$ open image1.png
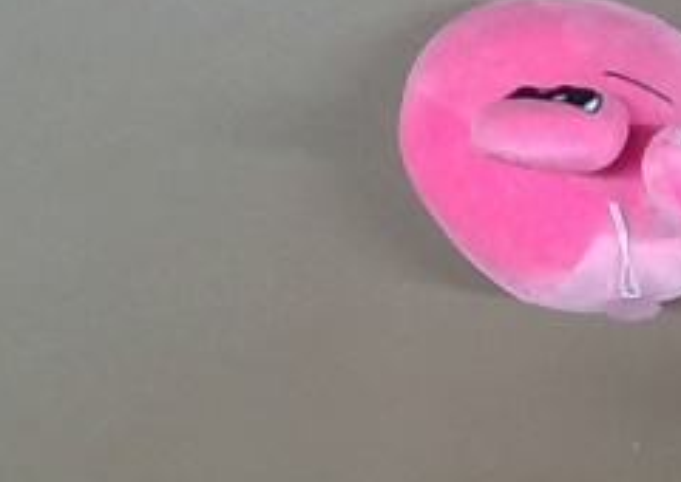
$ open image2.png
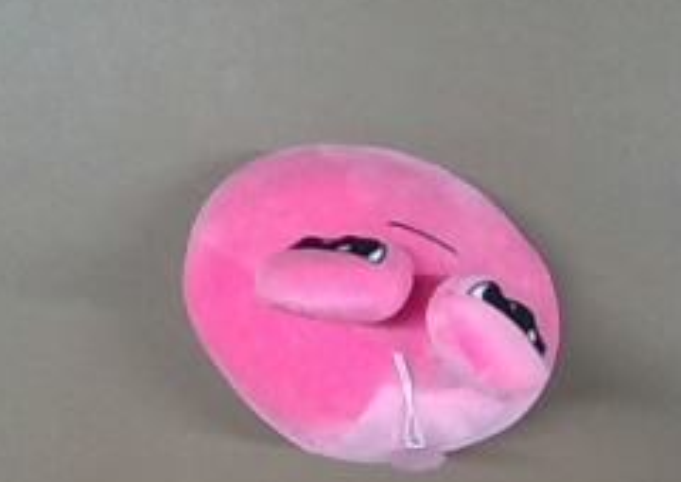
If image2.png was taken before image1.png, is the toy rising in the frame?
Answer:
yes
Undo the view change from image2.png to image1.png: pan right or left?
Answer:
right
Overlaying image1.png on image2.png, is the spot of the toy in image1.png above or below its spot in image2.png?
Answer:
above
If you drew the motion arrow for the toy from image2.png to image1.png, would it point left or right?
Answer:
right
